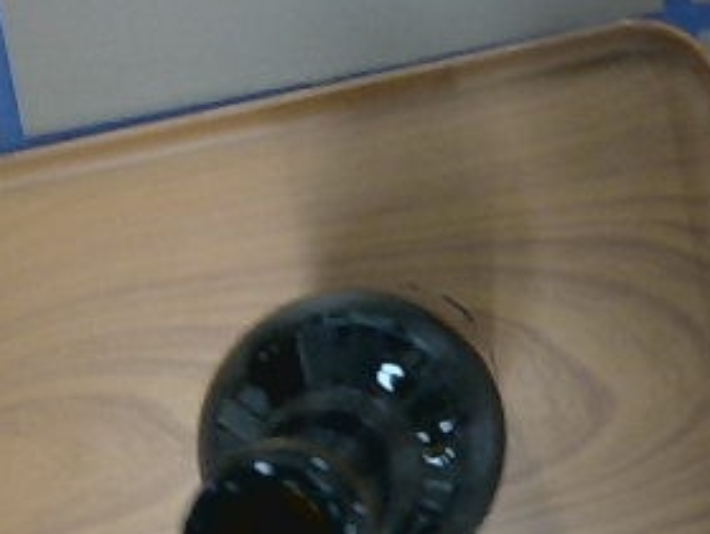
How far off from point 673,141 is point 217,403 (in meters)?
0.209

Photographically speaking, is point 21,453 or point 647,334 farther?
point 21,453

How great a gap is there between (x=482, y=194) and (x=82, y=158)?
0.144 metres

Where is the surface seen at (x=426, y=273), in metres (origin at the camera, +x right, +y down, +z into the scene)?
(0.026, 0.002, 0.424)

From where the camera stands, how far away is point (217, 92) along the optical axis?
0.435 metres

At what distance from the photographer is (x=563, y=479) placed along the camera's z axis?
16.52 inches

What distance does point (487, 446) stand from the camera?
0.917 ft

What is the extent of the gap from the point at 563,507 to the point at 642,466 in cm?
3.2

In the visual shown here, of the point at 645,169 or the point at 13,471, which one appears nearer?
the point at 645,169

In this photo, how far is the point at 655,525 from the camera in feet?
1.364

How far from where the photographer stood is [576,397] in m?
0.419

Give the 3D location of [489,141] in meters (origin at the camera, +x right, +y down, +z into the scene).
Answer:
(0.048, -0.045, 0.421)

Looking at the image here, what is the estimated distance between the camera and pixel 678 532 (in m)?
0.415

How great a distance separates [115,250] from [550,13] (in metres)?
0.178

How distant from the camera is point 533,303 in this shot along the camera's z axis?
0.420 m

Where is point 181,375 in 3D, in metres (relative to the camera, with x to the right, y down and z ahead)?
(-0.063, 0.040, 0.435)

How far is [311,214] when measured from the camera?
16.89 inches

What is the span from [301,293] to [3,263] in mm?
109

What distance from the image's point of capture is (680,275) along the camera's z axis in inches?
16.29

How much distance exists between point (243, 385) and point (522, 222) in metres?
0.173
